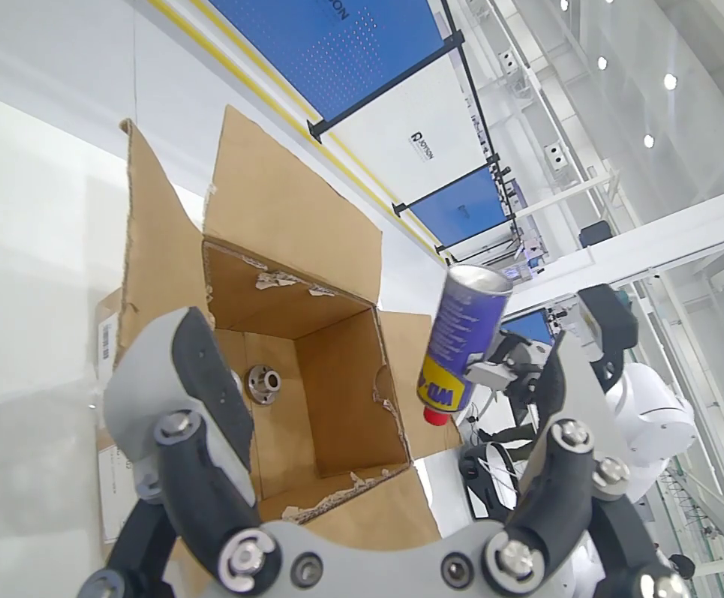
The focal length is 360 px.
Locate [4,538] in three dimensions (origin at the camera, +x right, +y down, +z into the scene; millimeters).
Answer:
(-259, 171, 242)

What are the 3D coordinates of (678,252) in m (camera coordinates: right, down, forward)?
(4.704, -0.707, 4.946)

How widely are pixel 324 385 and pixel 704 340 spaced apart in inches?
324.55

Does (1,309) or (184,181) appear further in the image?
(184,181)

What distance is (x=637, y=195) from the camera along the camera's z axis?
6.031 metres

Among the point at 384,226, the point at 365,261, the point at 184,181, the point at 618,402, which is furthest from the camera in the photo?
the point at 384,226

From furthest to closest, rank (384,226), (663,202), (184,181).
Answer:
(663,202) > (384,226) > (184,181)

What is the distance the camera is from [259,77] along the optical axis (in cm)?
215.9

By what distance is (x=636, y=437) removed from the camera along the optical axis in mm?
366

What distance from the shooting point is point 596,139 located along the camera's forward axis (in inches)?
257.39

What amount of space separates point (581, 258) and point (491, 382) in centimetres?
643.9

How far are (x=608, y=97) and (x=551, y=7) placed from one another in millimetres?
2165

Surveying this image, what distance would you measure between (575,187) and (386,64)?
5.402 metres

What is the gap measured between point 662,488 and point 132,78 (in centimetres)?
945.1

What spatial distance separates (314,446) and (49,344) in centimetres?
36.5

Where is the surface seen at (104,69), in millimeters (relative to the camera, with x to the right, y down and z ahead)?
(-883, -785, 1253)

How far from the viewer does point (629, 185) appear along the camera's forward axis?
6135 mm

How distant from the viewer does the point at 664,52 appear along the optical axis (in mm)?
5463

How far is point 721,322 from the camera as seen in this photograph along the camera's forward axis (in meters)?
5.803

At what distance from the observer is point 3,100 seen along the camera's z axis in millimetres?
921

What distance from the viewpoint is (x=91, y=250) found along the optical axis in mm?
383

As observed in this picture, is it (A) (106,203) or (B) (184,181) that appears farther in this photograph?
(B) (184,181)

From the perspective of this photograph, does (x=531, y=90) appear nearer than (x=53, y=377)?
No
